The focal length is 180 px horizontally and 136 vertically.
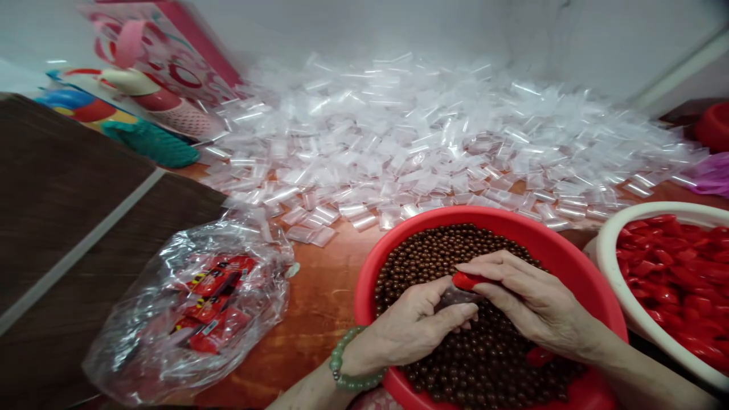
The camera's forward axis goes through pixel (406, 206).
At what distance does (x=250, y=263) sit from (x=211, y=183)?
0.306 meters

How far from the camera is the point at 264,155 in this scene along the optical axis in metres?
0.496

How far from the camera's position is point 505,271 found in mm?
152

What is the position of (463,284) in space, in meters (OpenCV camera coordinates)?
(0.054, 0.098, 0.174)

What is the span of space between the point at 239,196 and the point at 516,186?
0.677 meters

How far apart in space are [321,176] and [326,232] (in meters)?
0.172

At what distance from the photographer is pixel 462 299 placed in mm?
189

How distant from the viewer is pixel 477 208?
11.26 inches

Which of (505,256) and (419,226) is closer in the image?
(505,256)

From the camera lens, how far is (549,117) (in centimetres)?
46.9

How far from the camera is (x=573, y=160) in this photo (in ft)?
1.546

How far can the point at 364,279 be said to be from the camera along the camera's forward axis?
9.65 inches

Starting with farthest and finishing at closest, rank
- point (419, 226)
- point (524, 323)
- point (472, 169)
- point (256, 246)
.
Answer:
point (472, 169) > point (256, 246) > point (419, 226) > point (524, 323)

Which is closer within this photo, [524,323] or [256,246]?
[524,323]

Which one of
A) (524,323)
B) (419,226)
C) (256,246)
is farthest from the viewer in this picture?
(256,246)

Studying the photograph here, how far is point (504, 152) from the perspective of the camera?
0.477 m

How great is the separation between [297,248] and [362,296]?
0.230m

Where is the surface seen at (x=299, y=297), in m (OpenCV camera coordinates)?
(-0.199, 0.222, 0.339)

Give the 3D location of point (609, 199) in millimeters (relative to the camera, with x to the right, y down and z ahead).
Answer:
(488, -25, 441)

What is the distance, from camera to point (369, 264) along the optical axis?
0.836 ft

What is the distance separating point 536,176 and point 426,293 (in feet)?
1.542

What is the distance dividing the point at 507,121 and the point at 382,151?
34.3 cm

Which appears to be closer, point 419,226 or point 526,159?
point 419,226
